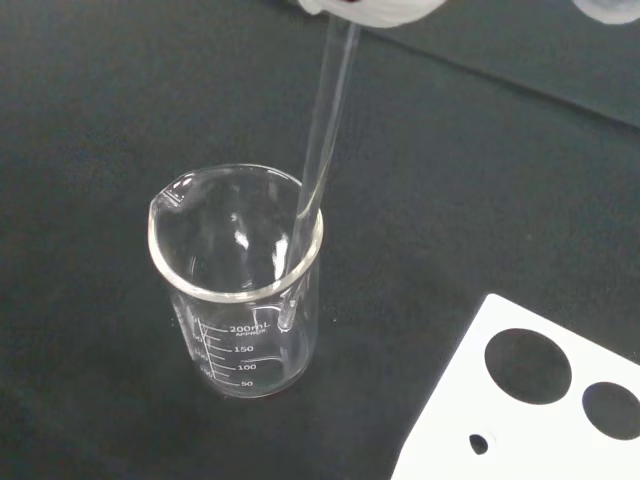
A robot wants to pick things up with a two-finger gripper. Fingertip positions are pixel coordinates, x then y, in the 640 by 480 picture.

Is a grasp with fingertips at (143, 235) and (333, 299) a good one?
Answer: Yes

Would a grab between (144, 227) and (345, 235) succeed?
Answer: Yes

